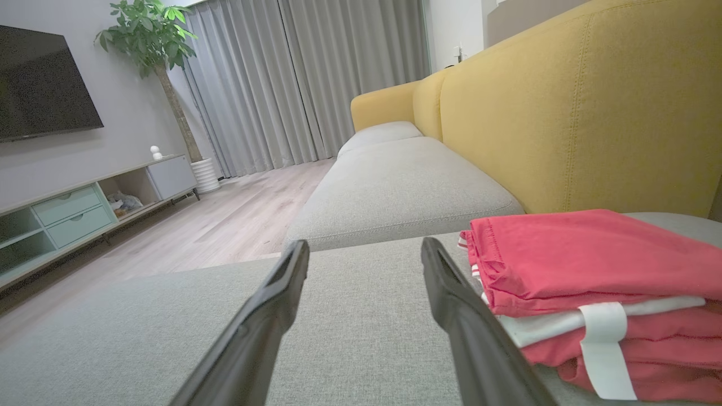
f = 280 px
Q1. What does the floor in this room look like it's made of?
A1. It seems to be made of wood or wood-look planks.

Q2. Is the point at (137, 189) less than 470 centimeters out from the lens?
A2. yes

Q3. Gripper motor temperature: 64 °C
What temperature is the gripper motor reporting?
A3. 64 °C

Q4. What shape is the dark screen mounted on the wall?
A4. The screen is a flat rectangle.

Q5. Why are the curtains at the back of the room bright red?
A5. They aren't red; the curtains are grey.

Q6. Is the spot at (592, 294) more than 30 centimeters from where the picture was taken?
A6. no

